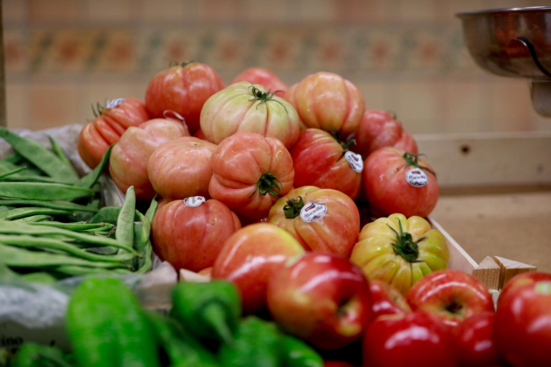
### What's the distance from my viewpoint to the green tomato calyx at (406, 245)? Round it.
The green tomato calyx at (406, 245) sits 26 inches from the camera.

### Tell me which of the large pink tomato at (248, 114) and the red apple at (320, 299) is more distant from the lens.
When the large pink tomato at (248, 114) and the red apple at (320, 299) are compared by camera distance, the farther is the large pink tomato.

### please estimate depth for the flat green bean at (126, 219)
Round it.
The picture puts the flat green bean at (126, 219) at a depth of 27 inches.

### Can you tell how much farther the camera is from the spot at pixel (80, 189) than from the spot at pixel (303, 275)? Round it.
The range offset of the spot at pixel (80, 189) beyond the spot at pixel (303, 275) is 12 inches.

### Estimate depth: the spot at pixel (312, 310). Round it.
Relative to the camera, the spot at pixel (312, 310) sits at a depth of 20 inches.

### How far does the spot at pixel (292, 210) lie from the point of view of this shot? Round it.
Judging by eye, the spot at pixel (292, 210) is 27 inches from the camera.

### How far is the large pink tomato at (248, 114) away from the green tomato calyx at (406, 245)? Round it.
In the real scene, the large pink tomato at (248, 114) and the green tomato calyx at (406, 245) are separated by 8 inches, point to point.

